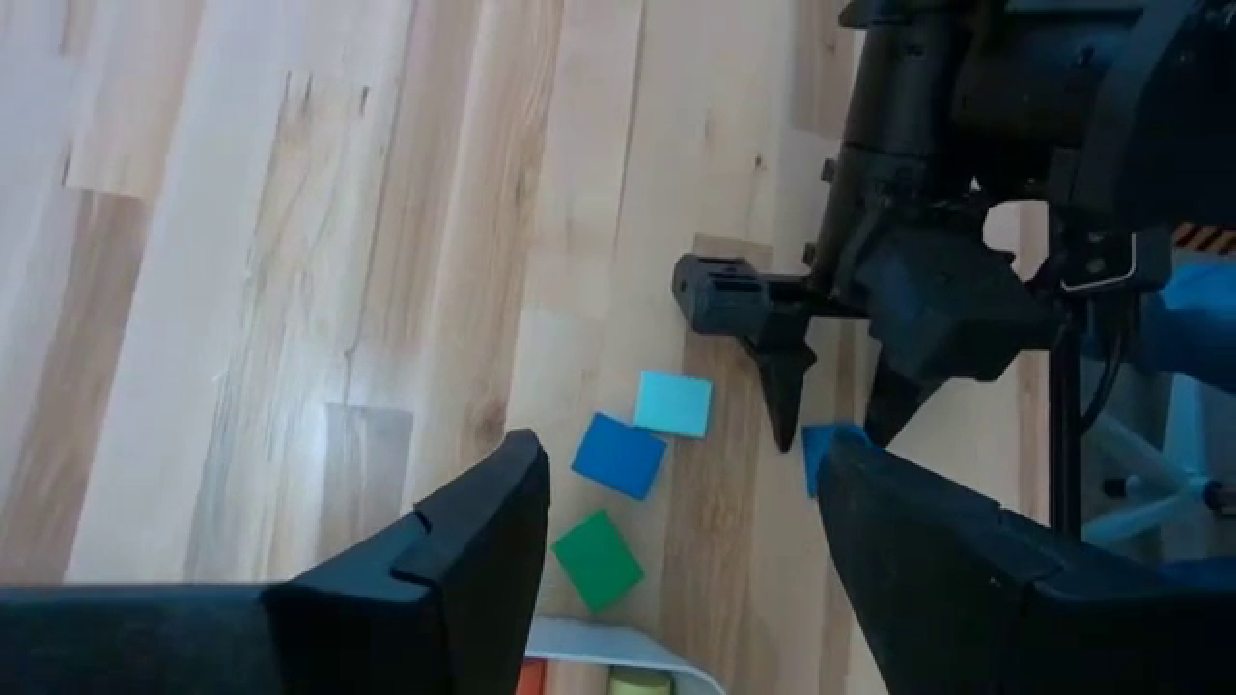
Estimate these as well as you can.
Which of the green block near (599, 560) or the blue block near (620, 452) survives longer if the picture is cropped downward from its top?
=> The green block.
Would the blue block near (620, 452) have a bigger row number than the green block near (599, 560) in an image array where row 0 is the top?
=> No.
